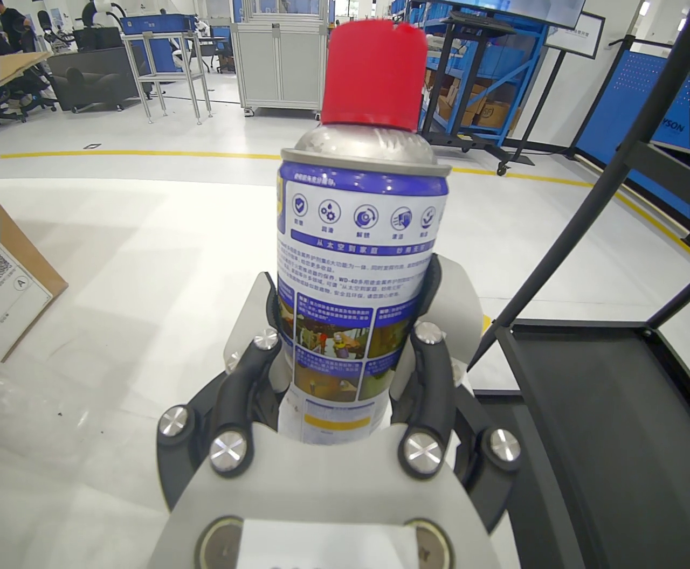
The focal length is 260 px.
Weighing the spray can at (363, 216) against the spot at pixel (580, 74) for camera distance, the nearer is the spray can at (363, 216).
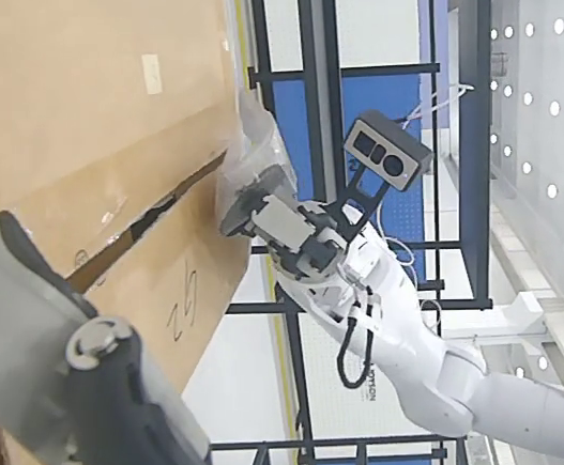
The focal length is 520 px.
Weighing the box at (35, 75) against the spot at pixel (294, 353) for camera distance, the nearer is the box at (35, 75).
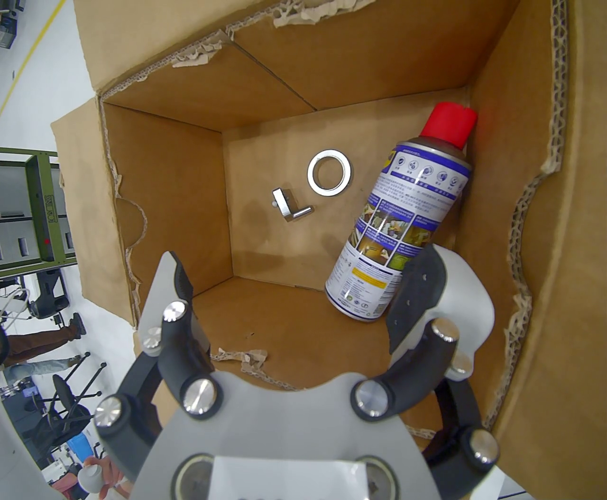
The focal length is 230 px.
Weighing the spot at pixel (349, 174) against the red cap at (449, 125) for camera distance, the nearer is the red cap at (449, 125).
